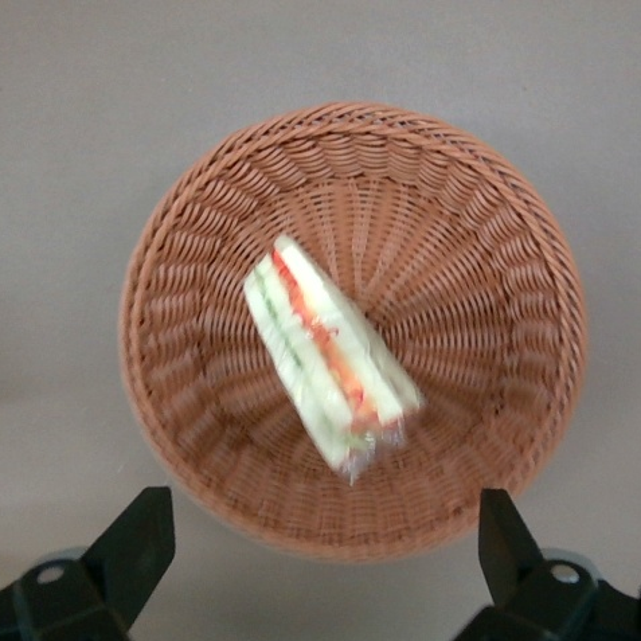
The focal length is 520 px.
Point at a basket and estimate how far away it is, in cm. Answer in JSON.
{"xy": [448, 249], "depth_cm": 35.3}
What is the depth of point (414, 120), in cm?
29.7
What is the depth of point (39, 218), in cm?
36.5
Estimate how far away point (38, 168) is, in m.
0.359
